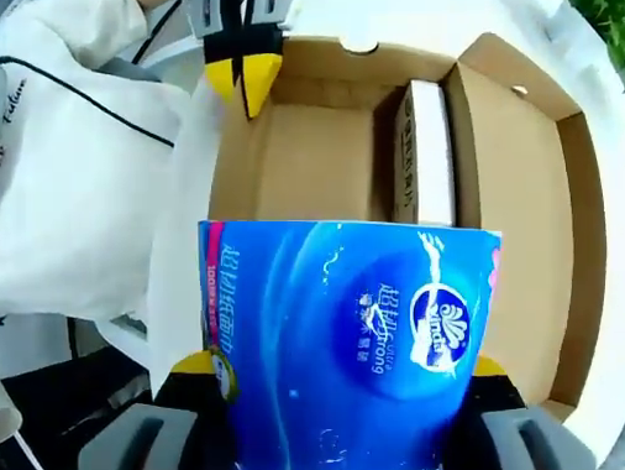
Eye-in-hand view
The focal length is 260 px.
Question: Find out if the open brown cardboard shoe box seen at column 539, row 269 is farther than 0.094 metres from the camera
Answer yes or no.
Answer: Yes.

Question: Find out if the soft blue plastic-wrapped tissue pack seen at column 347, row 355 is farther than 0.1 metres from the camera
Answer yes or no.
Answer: No.

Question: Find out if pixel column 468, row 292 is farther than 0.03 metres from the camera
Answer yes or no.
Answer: Yes.

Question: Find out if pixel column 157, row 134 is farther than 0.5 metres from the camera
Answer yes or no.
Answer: No.

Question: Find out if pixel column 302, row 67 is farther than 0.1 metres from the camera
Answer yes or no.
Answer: Yes.

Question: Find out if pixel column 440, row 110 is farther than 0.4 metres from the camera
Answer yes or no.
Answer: No.

